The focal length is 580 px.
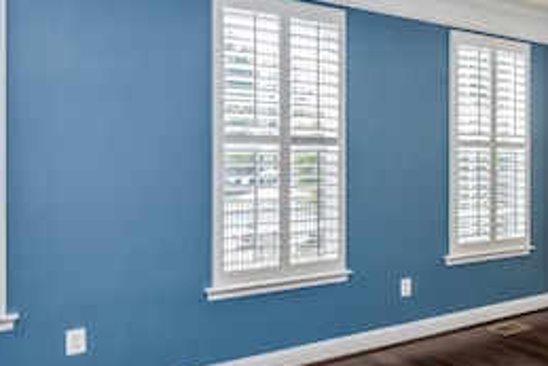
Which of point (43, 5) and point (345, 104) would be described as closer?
point (43, 5)

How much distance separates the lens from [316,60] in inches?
146

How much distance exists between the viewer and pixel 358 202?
3.94 m

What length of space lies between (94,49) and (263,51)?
0.96m

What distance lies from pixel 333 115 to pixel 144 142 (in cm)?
123

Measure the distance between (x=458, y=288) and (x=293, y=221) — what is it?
162 centimetres

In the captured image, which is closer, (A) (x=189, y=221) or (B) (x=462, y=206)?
(A) (x=189, y=221)

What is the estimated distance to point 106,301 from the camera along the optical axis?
3228mm

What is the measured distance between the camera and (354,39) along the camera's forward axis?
12.7ft

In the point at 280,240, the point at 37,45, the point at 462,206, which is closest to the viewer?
the point at 37,45

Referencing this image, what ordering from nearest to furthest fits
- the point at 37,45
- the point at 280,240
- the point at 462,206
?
the point at 37,45 < the point at 280,240 < the point at 462,206

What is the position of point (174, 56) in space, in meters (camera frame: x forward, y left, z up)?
(3.31, 0.53, 0.72)

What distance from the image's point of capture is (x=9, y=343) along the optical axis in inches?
119

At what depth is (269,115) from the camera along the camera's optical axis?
357 centimetres

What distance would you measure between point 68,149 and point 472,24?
309cm

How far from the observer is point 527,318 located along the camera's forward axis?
185 inches

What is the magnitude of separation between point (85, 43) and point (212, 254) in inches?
52.9

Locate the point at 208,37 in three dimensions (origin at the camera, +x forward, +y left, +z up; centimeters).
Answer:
(338, 36, 85)

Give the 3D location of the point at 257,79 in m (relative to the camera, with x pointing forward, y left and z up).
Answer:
(3.52, 0.08, 0.64)

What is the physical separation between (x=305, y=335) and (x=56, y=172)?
181 centimetres

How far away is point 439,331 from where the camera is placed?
4.34m

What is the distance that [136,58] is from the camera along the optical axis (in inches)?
127
